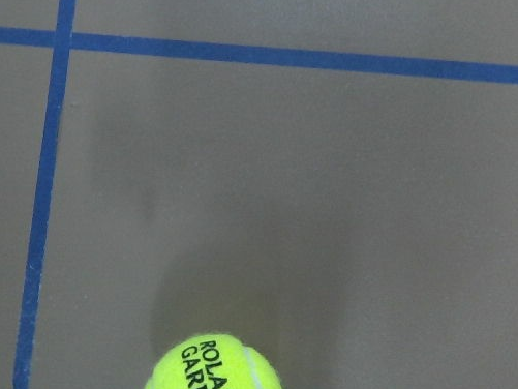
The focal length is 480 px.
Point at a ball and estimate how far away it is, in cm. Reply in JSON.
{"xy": [210, 367], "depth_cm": 21.6}
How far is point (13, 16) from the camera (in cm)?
28.7
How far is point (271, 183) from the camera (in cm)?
26.9
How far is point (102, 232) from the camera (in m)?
0.276
